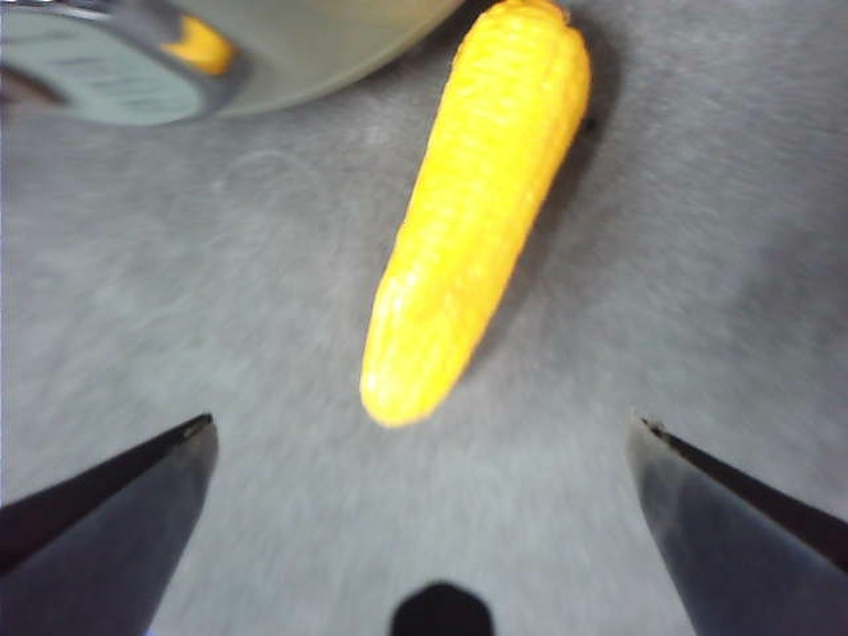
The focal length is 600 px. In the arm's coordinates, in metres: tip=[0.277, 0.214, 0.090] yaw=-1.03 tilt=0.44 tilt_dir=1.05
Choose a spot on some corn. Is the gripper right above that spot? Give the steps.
Corn: pixel (517, 92)
Going straight down, the gripper lands at: (481, 391)
Offset right in the image ≈ 0.014 m
Offset up in the image ≈ 0.090 m
Image right, in the arm's axes = (cos(yaw), sin(yaw)) = (cos(-1.03), sin(-1.03)) = (0.515, -0.857)
Image up, in the arm's axes = (-sin(yaw), cos(yaw)) = (0.857, 0.515)
Move = offset right × image right + offset up × image up = 0.014 × (0.515, -0.857) + 0.090 × (0.857, 0.515) = (0.084, 0.034) m
Target = tip + move = (0.277, 0.214) + (0.084, 0.034) = (0.361, 0.248) m
Distance to move = √(0.084² + 0.034²) = 0.091 m
Lined up (within 0.02 m)? 0.091 ≥ 0.02, so no
